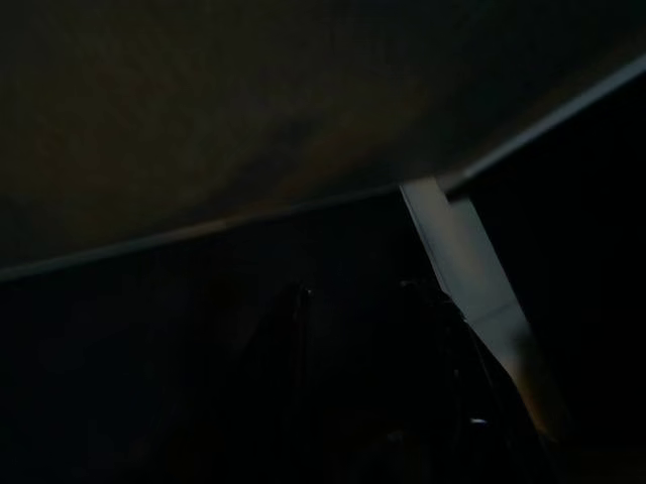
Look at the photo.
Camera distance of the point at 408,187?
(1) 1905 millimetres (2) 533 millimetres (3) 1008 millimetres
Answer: (3)
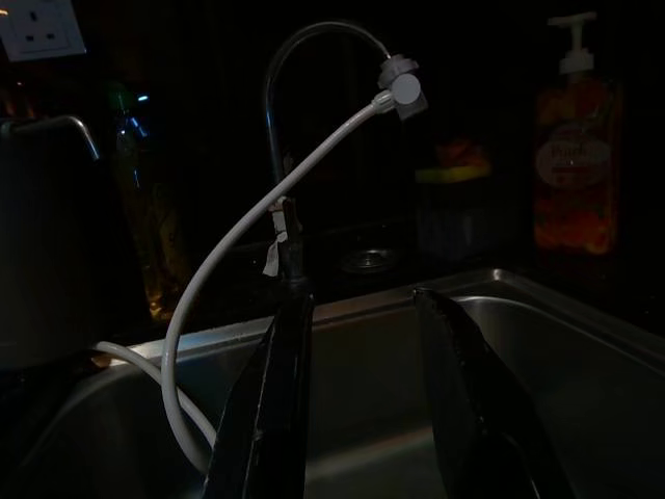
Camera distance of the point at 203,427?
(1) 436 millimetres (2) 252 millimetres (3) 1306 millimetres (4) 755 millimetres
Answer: (1)
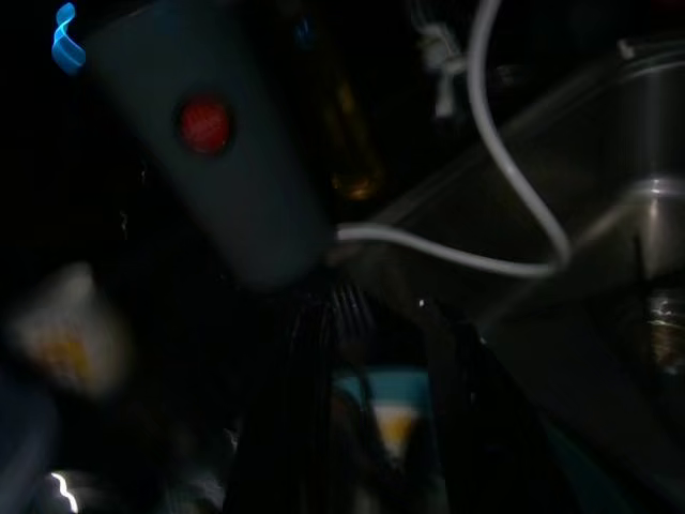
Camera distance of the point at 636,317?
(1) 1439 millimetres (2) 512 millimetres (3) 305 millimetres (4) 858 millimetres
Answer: (2)
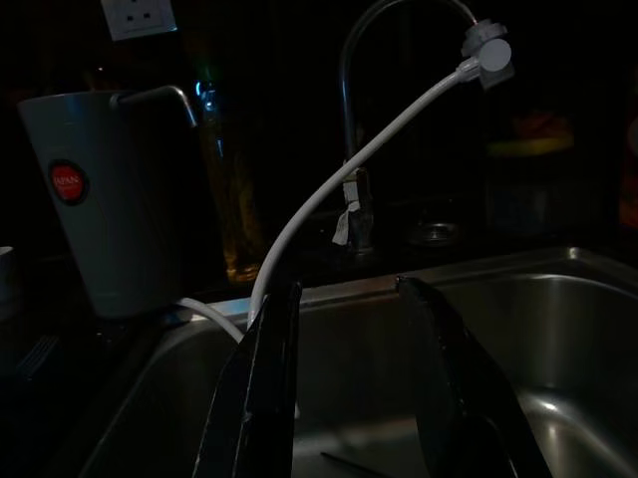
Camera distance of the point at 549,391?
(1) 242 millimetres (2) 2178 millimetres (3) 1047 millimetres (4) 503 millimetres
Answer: (4)
